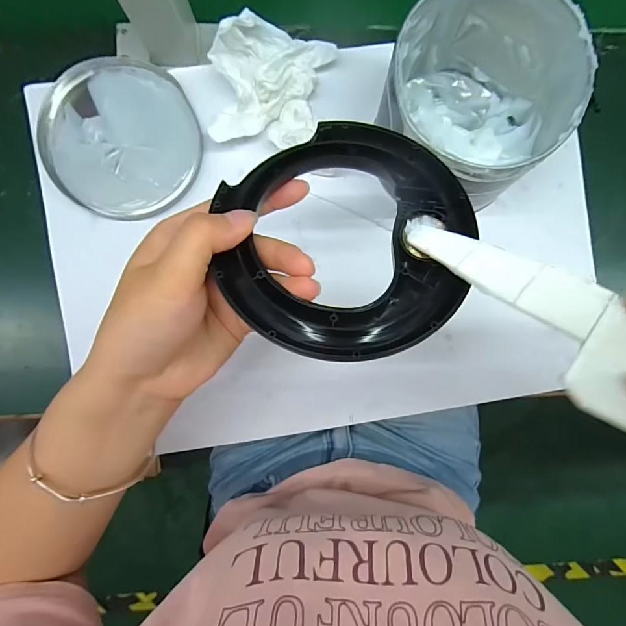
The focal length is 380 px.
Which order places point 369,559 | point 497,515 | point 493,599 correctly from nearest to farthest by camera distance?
point 493,599 < point 369,559 < point 497,515

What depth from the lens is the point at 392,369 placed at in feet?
1.107

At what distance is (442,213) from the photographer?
19.3 centimetres

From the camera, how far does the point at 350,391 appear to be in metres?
0.334

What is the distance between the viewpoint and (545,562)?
1.045m

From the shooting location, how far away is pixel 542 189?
0.334 metres

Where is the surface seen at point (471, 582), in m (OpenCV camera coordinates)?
(0.091, 0.154, 0.197)

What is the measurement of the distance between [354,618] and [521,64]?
1.300 feet

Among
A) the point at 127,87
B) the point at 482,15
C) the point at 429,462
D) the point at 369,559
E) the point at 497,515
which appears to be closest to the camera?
the point at 369,559

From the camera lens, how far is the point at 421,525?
0.237 meters

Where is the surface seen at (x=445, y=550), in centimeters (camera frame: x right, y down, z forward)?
(8.2, 14.7, 21.4)

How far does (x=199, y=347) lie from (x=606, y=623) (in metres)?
1.565

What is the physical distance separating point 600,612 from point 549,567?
0.216m

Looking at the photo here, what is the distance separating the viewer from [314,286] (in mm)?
177

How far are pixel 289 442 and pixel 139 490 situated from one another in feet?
2.474

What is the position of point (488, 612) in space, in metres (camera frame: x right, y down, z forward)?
(0.095, 0.161, 0.182)

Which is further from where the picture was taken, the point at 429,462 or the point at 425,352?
the point at 429,462

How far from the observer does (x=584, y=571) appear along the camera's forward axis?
3.419ft

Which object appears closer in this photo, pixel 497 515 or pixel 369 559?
pixel 369 559

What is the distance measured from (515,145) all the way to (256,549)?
361 mm

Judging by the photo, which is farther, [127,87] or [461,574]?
[127,87]

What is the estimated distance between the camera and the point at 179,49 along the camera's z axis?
33.0 cm

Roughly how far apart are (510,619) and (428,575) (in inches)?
1.77
